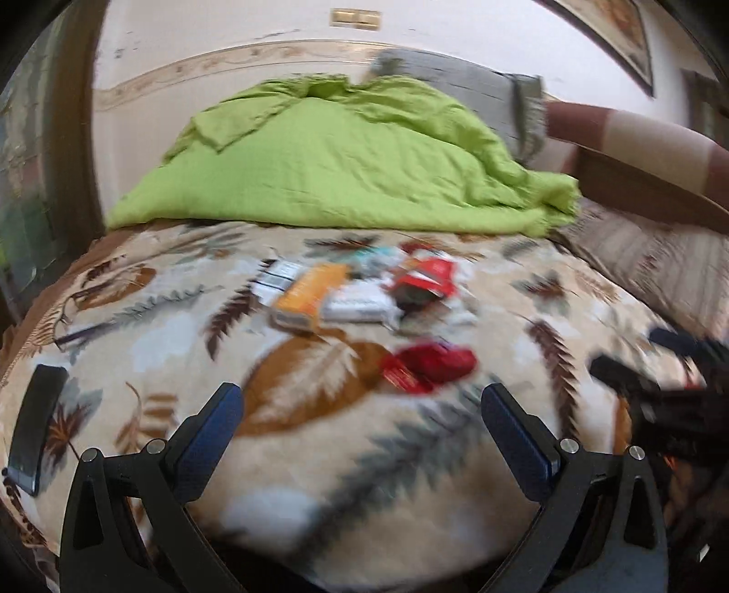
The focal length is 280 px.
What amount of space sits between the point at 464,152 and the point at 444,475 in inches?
31.85

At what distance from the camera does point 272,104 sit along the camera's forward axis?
0.571 meters

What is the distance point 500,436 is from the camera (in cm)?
8.9

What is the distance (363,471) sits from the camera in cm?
17.3

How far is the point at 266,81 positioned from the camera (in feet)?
1.935

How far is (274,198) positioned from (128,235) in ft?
1.288

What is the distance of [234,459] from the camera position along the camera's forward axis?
0.541ft

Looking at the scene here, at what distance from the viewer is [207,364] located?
0.747ft

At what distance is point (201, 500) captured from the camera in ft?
0.442

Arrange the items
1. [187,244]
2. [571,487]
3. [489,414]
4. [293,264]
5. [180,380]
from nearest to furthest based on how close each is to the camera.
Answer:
[571,487] < [489,414] < [180,380] < [293,264] < [187,244]

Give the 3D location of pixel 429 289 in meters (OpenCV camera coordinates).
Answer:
(0.069, -0.015, 0.286)

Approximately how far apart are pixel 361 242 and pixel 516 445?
18.71 inches

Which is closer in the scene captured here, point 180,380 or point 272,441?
point 272,441

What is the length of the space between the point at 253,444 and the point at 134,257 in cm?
47.3

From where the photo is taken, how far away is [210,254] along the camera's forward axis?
17.45 inches

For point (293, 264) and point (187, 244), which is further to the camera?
point (187, 244)

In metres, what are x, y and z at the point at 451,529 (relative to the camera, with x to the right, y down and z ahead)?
(0.063, 0.160, 0.144)
